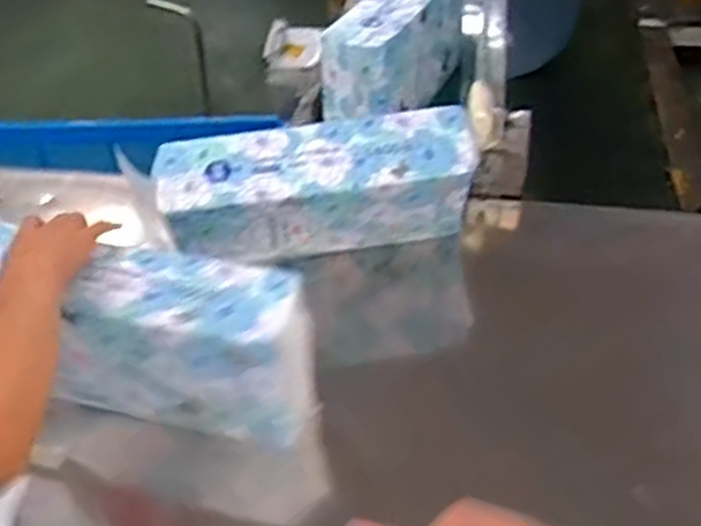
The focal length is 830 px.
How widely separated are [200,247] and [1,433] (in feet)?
1.492

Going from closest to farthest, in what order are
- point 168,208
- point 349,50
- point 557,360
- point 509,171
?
point 168,208
point 349,50
point 509,171
point 557,360

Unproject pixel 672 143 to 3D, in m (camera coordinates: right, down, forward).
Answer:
(0.922, -0.347, 2.390)

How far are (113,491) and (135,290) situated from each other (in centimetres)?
32.2

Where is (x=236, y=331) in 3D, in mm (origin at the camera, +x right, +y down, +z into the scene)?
(-101, 59, 734)

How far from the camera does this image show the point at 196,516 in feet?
3.150

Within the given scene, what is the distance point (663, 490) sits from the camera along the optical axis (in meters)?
1.172

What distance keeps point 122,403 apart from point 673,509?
2.499ft

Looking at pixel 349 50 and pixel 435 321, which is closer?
pixel 349 50

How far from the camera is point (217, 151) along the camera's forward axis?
903 mm

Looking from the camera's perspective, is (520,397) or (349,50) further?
(520,397)

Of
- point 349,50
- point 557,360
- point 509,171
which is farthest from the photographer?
point 557,360

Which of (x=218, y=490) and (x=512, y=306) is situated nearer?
(x=218, y=490)

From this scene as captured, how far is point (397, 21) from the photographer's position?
1034mm

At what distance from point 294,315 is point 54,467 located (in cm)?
41.3

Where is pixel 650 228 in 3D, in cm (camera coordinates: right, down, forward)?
(38.2, -4.6, 107.1)

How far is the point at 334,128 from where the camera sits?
35.51 inches

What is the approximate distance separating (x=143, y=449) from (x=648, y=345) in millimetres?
665

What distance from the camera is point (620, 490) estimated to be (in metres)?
1.195

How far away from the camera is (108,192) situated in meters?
1.162

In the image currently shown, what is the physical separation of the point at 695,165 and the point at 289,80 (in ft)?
4.733

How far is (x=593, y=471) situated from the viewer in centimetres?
119.1

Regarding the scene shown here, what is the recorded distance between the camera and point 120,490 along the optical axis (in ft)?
3.196
